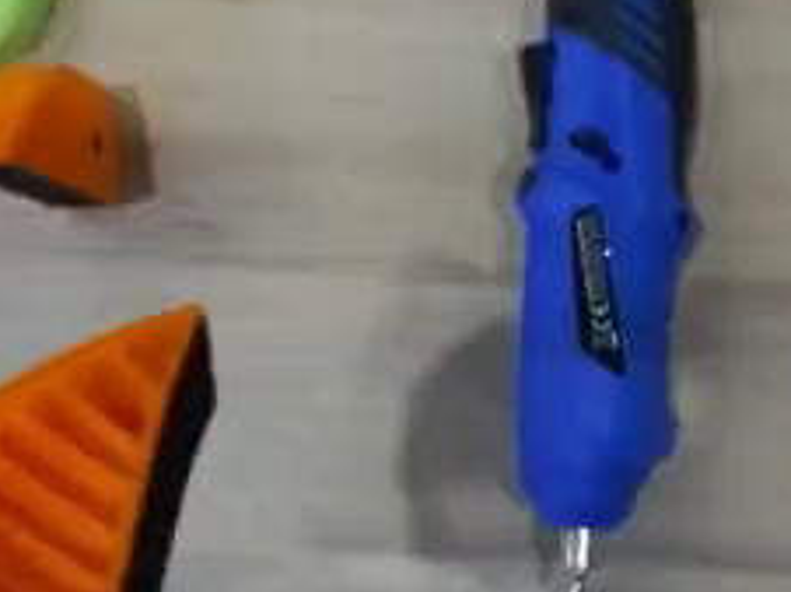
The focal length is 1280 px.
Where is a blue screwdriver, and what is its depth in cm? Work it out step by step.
Location: (610, 68)
Endpoints: (525, 240), (690, 243)
Size in the image = sqrt((690 - 525)^2 + (243 - 240)^2) = 165 px
Actual size: about 5.1 cm
Distance from the camera = focal length * actual size / size in the image = 1280 * 5.1 / 165 = 39.6 cm
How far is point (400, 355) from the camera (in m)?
0.420
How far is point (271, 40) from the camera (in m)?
0.429
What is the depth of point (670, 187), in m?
0.387
